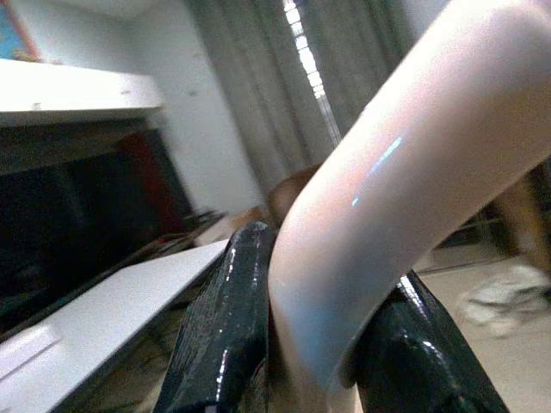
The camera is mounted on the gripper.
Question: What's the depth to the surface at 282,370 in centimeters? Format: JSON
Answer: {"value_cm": 6.2}

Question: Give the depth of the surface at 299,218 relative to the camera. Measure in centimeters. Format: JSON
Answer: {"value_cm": 6.4}

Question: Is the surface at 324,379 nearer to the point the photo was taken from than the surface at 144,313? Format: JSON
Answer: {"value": true}

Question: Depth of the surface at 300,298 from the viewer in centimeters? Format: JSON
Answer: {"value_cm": 6.1}

